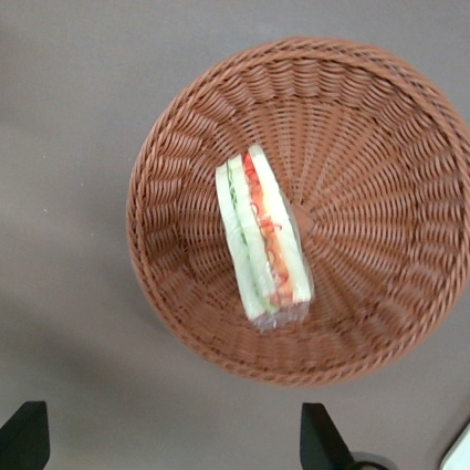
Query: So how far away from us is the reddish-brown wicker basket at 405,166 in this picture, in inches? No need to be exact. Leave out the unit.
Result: 15
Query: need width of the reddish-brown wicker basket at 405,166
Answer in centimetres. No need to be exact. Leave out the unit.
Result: 29
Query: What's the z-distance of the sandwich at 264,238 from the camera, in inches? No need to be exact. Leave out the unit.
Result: 13
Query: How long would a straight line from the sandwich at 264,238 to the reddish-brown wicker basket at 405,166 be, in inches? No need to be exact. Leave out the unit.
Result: 6
